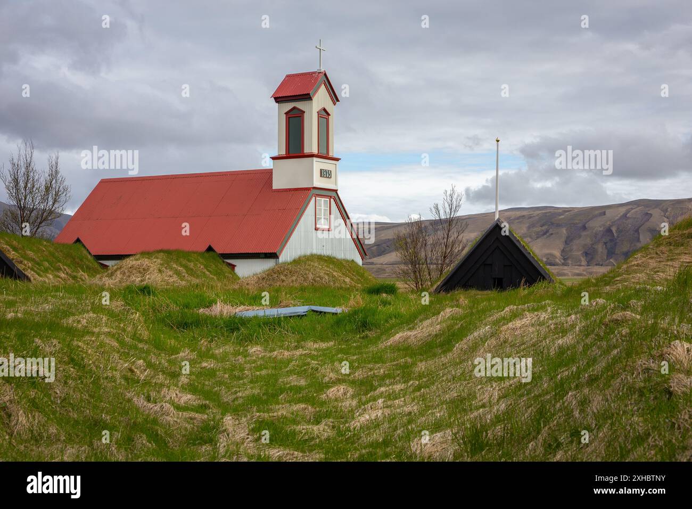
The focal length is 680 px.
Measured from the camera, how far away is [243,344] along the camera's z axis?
1916 centimetres

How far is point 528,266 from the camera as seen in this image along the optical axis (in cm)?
2161

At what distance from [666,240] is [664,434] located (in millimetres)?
15297

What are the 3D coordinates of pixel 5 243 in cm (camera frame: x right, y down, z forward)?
(-1603, -54, 3225)

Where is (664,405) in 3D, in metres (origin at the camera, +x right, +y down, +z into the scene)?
(3.41, 1.61, 7.33)

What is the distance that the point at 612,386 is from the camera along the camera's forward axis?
325 inches

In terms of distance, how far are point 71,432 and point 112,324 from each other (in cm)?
676

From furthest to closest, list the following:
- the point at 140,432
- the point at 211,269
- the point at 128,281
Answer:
the point at 211,269 > the point at 128,281 > the point at 140,432

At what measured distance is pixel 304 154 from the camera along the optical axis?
44625 mm

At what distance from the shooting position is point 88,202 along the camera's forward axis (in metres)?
52.9

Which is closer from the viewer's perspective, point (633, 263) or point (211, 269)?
point (633, 263)

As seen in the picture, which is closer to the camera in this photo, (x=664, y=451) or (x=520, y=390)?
(x=664, y=451)

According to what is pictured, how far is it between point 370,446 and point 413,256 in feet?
106

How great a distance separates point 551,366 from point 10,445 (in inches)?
299

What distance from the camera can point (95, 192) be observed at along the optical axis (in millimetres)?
54250

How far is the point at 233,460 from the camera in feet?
28.6

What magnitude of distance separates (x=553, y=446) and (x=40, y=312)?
35.8 ft

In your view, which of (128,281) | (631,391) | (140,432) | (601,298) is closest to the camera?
(631,391)

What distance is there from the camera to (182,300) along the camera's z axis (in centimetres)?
2338

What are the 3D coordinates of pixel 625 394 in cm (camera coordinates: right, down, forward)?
(325, 163, 798)

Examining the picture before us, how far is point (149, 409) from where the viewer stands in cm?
1084

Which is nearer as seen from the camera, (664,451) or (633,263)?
(664,451)
